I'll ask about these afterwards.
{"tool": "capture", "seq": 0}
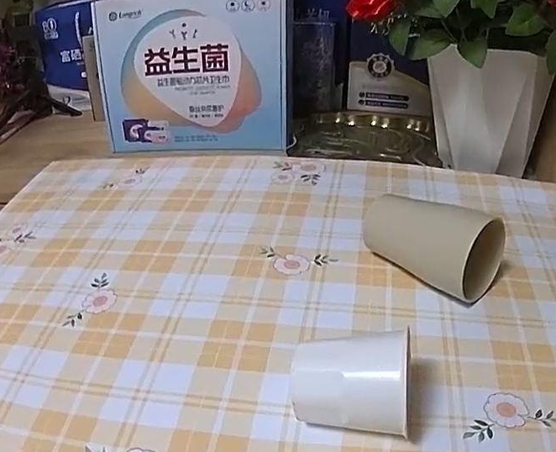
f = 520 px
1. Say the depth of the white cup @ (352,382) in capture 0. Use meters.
0.267 m.
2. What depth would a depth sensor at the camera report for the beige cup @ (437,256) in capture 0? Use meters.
Roughly 0.374 m from the viewpoint.
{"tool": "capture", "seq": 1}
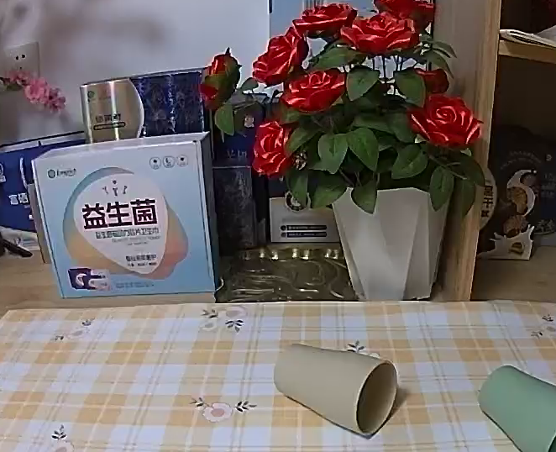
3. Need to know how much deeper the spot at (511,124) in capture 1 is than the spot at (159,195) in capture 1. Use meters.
The spot at (511,124) in capture 1 is 0.157 m farther back.
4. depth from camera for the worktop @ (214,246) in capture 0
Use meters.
It's about 0.475 m away.
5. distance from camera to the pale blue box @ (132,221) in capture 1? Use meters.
Looks like 0.757 m.
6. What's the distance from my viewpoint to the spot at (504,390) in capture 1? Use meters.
I'd estimate 0.420 m.
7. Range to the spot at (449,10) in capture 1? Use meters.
About 0.692 m.
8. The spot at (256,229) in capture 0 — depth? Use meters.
0.498 m.
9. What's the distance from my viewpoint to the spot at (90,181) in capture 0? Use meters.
Looks like 0.618 m.
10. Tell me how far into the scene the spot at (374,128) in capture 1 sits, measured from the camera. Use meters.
Approximately 0.544 m.
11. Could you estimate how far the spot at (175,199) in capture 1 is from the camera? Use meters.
The spot at (175,199) in capture 1 sits about 0.741 m away.
